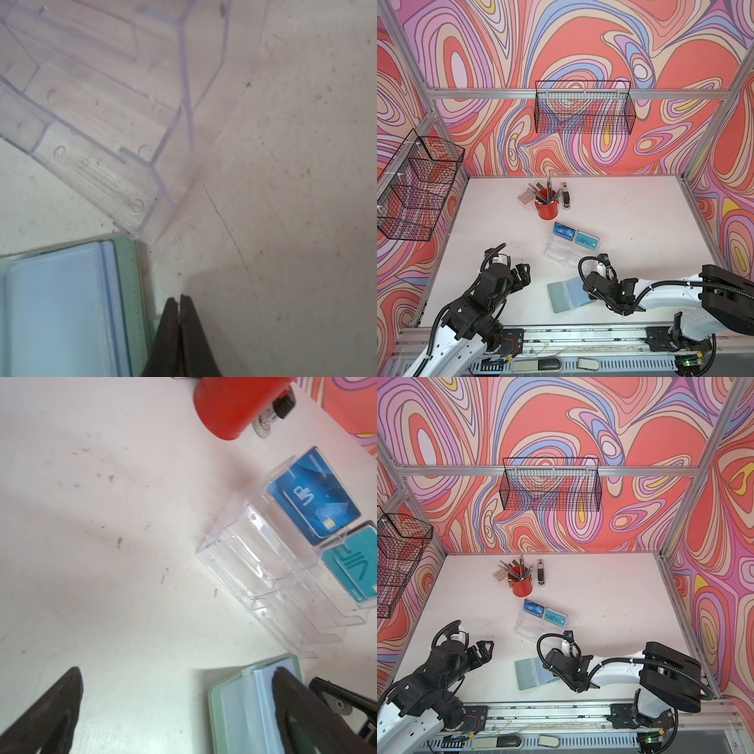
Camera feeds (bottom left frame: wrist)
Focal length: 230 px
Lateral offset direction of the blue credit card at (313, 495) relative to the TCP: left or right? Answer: For the blue credit card at (313, 495), it's right.
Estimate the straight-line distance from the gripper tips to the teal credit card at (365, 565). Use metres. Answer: It's 0.269 m.
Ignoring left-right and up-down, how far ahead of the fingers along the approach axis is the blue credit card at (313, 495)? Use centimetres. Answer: 17.4 cm.
